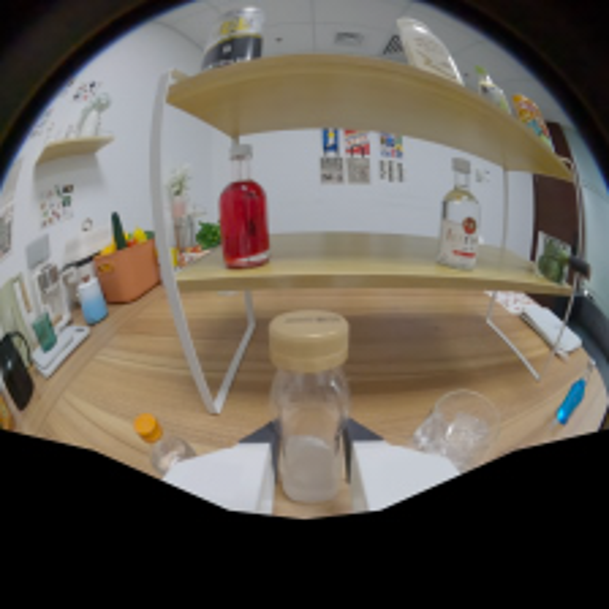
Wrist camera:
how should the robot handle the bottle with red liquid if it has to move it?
grip it gently but firmly around the body and keep it upright so it doesn't tip or knock into anything.
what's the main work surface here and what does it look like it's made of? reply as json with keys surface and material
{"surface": "tabletop", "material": "wood or wood-look"}
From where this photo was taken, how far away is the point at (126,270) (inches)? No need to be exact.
19 in
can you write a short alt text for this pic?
a fisheye view of a gripper at a clear bottle with a tan cap, in front of a wooden shelf holding bottles.
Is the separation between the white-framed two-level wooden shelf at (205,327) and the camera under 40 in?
Yes
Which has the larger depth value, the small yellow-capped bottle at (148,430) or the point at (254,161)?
The point at (254,161)
